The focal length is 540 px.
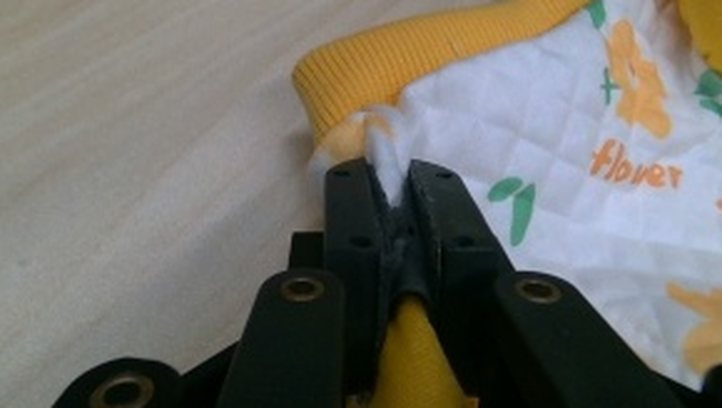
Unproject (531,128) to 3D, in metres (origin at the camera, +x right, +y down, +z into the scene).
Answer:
(0.034, -0.015, 0.108)

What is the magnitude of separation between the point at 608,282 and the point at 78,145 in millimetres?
119

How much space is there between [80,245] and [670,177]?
133 mm

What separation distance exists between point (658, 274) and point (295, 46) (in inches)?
4.03

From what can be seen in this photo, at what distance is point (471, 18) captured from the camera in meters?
0.114

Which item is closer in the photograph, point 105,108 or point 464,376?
point 464,376

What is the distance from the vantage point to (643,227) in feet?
0.389

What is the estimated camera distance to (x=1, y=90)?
126 millimetres

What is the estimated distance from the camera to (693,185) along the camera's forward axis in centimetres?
12.5

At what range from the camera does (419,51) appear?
105 mm

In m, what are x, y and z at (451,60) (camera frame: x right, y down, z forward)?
(0.018, -0.028, 0.107)

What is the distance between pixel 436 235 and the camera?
8.0cm

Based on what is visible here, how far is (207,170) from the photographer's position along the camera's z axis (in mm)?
129

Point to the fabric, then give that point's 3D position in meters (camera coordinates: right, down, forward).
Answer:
[613, 155], at (0.055, -0.011, 0.118)

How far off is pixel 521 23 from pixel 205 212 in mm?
84

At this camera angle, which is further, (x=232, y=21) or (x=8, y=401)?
(x=232, y=21)

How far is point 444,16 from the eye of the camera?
111 mm

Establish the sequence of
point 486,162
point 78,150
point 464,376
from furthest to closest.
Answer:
point 78,150 > point 486,162 > point 464,376
